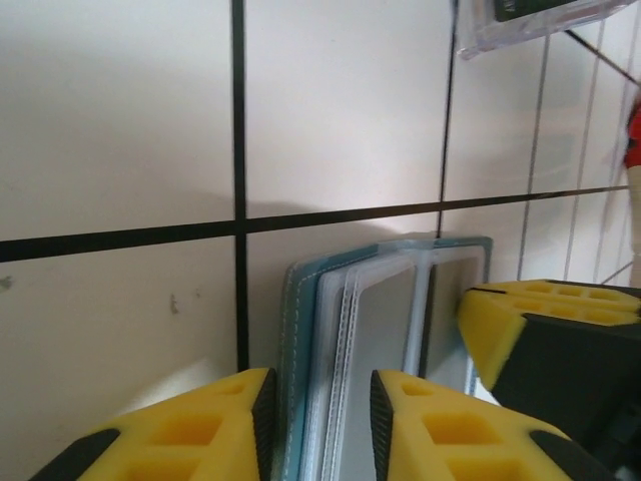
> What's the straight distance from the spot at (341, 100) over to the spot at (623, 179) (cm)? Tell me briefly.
41.9 cm
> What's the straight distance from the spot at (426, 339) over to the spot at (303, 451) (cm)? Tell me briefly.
7.4 cm
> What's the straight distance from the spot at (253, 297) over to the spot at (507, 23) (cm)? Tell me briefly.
14.8 cm
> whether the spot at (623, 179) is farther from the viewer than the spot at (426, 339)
yes
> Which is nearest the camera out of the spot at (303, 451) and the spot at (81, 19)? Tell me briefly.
the spot at (81, 19)
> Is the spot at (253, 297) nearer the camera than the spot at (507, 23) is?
yes
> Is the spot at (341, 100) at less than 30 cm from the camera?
yes
